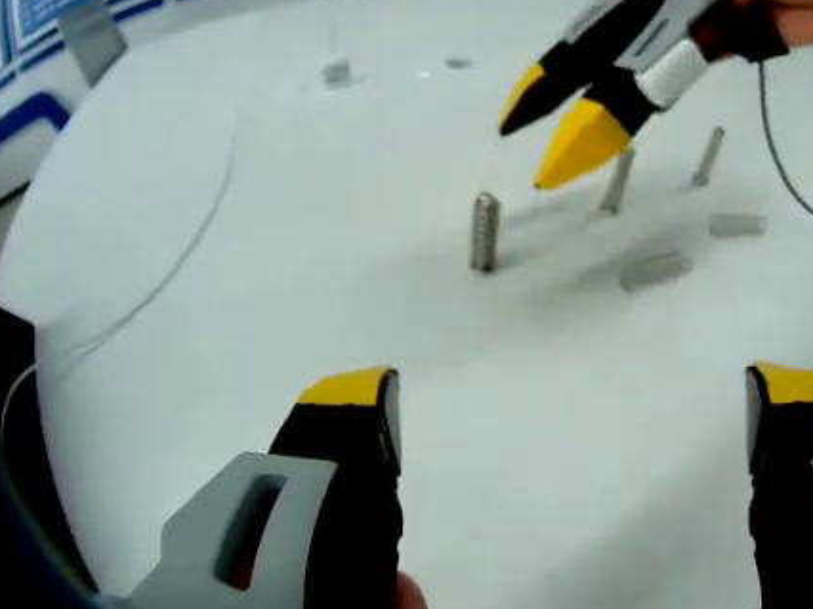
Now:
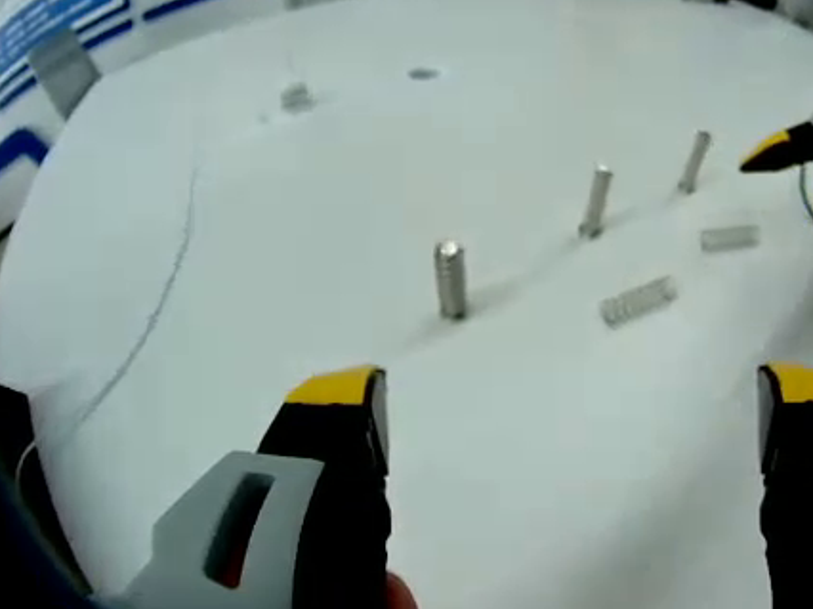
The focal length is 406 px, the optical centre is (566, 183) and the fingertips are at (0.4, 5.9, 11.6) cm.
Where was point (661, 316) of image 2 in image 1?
[674, 287]
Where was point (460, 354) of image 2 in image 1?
[487, 304]
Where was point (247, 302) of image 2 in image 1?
[279, 252]
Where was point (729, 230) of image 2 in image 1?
[738, 217]
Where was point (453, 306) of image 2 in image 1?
[483, 258]
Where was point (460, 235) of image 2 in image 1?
[495, 192]
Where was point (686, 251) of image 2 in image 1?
[697, 233]
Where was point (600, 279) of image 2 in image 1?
[619, 250]
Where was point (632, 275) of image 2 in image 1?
[648, 250]
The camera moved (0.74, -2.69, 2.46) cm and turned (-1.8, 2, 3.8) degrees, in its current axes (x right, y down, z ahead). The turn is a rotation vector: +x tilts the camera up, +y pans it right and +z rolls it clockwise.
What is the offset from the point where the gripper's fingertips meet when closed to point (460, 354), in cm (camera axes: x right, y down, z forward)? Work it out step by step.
Match in image 1: (487, 304)
Lens distortion: too large to triangulate
Depth by eye ~ 20.8 cm
Right of the camera ~ -5.9 cm
Down from the camera ~ 9.6 cm
From the fingertips = (right, down, depth) - fingertips = (-5.9, 9.6, 20.8) - (0.4, 5.9, 11.6) = (-6.3, 3.7, 9.2) cm
Is that point where the fingertips would close? no
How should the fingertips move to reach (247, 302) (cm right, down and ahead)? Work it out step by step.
Match in image 1: (279, 252)
Lens distortion: too large to triangulate
Depth by eye ~ 19.7 cm
Right of the camera ~ -21.0 cm
Down from the camera ~ 7.9 cm
From the fingertips = (right, down, depth) - fingertips = (-21.0, 7.9, 19.7) - (0.4, 5.9, 11.6) = (-21.4, 2.0, 8.1) cm
Is that point where the fingertips would close? no
